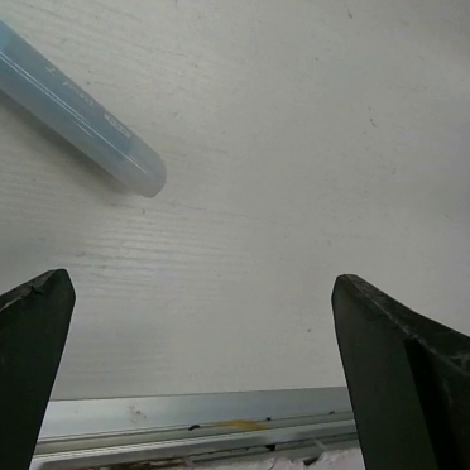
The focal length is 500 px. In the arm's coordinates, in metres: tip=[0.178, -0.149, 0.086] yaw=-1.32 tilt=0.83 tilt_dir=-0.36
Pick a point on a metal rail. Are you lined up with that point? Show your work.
Metal rail: pixel (202, 431)
Spot straight below the gripper: (115, 233)
Error right in the image ≈ 0.046 m
Error up in the image ≈ -0.119 m
Image right, in the arm's axes = (cos(yaw), sin(yaw)) = (cos(-1.32), sin(-1.32)) = (0.248, -0.969)
Image up, in the arm's axes = (-sin(yaw), cos(yaw)) = (0.969, 0.248)
Move = error right × image right + error up × image up = 0.046 × (0.248, -0.969) + (-0.119) × (0.969, 0.248) = (-0.104, -0.074) m
Target = tip + move = (0.178, -0.149) + (-0.104, -0.074) = (0.074, -0.223) m
Length of the move = √((-0.104)² + (-0.074)²) = 0.128 m
Lined up (within 0.02 m)? 0.128 ≥ 0.02, so no
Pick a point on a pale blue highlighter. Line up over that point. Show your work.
Pale blue highlighter: pixel (0, 52)
Spot straight below the gripper: (115, 233)
Error right in the image ≈ -0.041 m
Error up in the image ≈ 0.068 m
Image right, in the arm's axes = (cos(yaw), sin(yaw)) = (cos(-1.32), sin(-1.32)) = (0.248, -0.969)
Image up, in the arm's axes = (-sin(yaw), cos(yaw)) = (0.969, 0.248)
Move = error right × image right + error up × image up = -0.041 × (0.248, -0.969) + 0.068 × (0.969, 0.248) = (0.056, 0.057) m
Target = tip + move = (0.178, -0.149) + (0.056, 0.057) = (0.234, -0.092) m
Length of the move = √(0.056² + 0.057²) = 0.080 m
Already lined up (within 0.02 m)? 0.080 ≥ 0.02, so no
